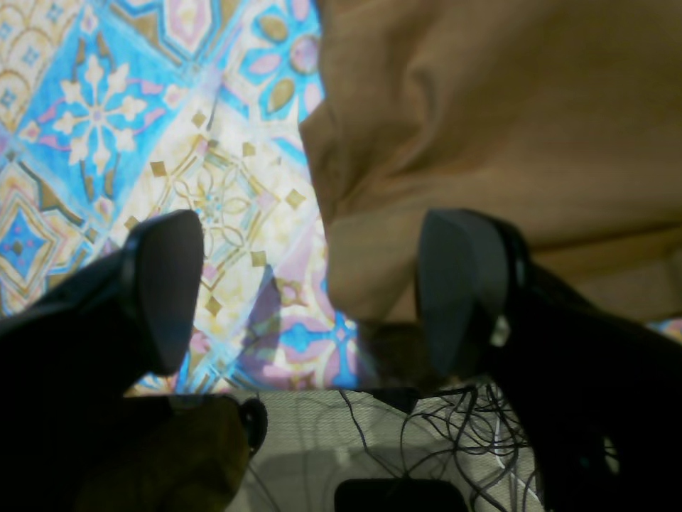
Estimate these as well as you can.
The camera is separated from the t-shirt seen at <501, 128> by 14.6 cm.
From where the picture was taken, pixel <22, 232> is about 22.7 cm away.
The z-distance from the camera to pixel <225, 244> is 19.7 cm.
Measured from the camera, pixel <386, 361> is 18.1 cm away.
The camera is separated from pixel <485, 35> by 15.0 cm.
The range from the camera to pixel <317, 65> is 18.3 cm.
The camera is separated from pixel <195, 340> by 20.0 cm.
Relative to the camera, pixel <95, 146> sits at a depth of 21.5 cm.
